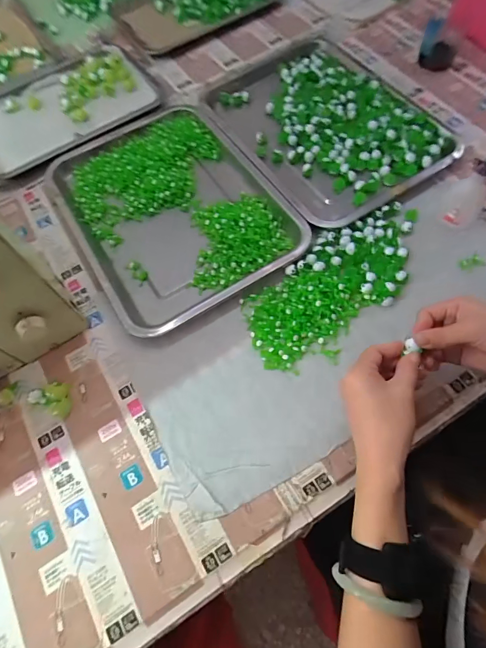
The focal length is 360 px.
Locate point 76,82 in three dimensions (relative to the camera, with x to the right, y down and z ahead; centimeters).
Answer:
(-30.0, -43.6, 65.9)

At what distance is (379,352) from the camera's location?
33.8 cm

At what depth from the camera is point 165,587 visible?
329 mm

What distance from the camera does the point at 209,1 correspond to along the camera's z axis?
2.386ft

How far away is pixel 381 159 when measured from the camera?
52.5 cm

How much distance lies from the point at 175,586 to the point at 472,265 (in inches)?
18.88

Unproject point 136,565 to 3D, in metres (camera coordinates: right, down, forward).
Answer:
(-0.099, 0.224, 0.339)

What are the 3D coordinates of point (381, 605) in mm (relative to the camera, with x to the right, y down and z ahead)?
(98, 199, 258)

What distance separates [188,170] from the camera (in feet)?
1.829

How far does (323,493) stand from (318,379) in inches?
4.46

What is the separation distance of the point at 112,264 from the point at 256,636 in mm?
957

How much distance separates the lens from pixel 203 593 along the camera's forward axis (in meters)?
0.329

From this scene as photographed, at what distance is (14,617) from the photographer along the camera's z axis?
1.075 feet

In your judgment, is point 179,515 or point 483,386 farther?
point 483,386

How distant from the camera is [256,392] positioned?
40.1 cm

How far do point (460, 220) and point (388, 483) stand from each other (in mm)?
360

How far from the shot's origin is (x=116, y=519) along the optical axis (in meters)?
0.357

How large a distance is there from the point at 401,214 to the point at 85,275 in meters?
0.432

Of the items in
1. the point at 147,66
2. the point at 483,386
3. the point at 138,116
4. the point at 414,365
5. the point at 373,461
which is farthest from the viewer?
the point at 147,66

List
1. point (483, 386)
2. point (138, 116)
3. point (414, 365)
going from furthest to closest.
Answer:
1. point (138, 116)
2. point (483, 386)
3. point (414, 365)

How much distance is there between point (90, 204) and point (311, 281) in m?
0.342

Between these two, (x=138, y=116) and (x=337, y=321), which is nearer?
(x=337, y=321)
